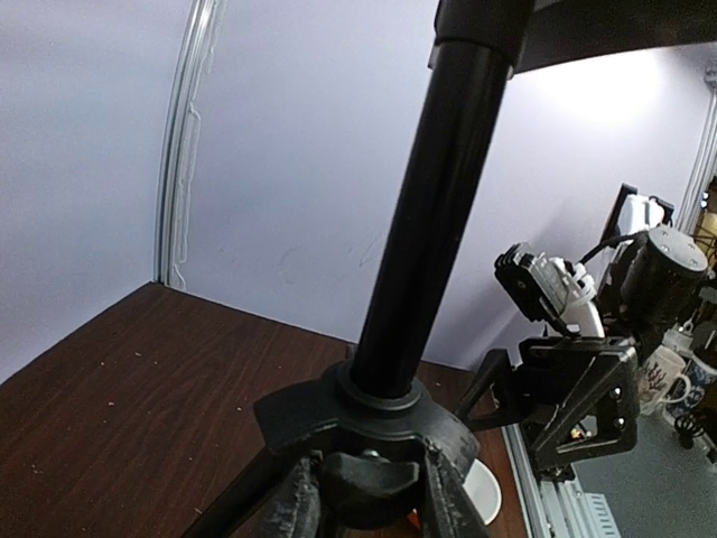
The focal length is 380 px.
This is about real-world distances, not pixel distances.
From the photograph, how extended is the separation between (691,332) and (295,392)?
1393 millimetres

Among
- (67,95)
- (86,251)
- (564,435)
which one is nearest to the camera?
(564,435)

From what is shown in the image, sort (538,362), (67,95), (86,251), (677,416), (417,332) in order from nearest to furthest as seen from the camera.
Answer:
(417,332) < (538,362) < (67,95) < (86,251) < (677,416)

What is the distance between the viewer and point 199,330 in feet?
1.95

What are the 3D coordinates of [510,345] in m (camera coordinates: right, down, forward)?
(0.287, 0.134, 0.723)

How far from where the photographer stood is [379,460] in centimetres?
8.7

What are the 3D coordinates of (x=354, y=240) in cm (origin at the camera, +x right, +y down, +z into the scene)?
(-2.7, -7.2, 68.7)

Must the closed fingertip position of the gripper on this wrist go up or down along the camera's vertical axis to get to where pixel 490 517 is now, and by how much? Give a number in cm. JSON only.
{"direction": "down", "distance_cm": 18.8}

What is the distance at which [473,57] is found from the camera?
0.07m

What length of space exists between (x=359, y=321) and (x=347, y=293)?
0.06m

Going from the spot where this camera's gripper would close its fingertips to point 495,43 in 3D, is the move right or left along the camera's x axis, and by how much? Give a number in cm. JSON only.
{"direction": "right", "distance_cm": 2.7}

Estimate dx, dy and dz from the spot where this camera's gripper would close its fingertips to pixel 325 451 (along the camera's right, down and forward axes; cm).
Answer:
(-1.3, -0.6, 0.2)

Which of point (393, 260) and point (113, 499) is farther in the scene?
point (113, 499)

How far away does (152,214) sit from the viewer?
0.66m

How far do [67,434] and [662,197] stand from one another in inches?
40.29

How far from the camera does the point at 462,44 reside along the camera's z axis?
0.235ft

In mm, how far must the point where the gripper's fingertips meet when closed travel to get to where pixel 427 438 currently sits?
18

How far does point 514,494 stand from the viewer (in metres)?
0.41

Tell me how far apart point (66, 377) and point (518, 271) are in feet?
1.80

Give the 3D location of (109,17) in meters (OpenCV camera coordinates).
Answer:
(-0.377, -0.380, 0.363)

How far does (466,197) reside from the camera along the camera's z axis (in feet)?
0.28

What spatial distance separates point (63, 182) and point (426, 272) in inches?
22.05

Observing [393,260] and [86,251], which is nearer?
[393,260]

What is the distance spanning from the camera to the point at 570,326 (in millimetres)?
237

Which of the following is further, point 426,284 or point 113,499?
point 113,499

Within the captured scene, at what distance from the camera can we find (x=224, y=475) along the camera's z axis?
1.157 feet

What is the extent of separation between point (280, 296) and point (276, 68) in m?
0.44
